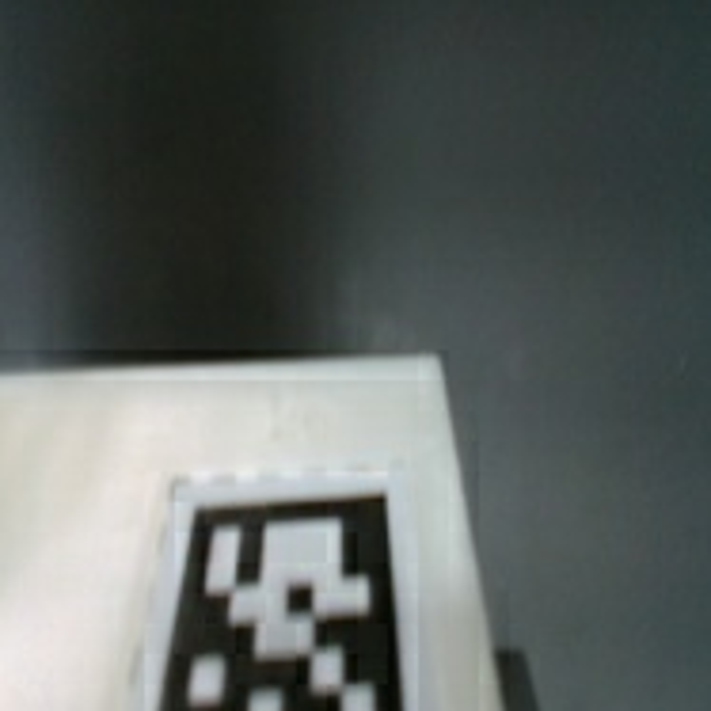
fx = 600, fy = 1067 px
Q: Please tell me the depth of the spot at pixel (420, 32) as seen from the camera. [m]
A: approx. 0.129 m
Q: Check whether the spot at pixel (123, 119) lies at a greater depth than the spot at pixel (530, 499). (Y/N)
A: N
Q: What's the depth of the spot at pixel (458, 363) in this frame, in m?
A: approx. 0.151 m
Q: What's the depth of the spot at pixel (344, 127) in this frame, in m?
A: approx. 0.133 m
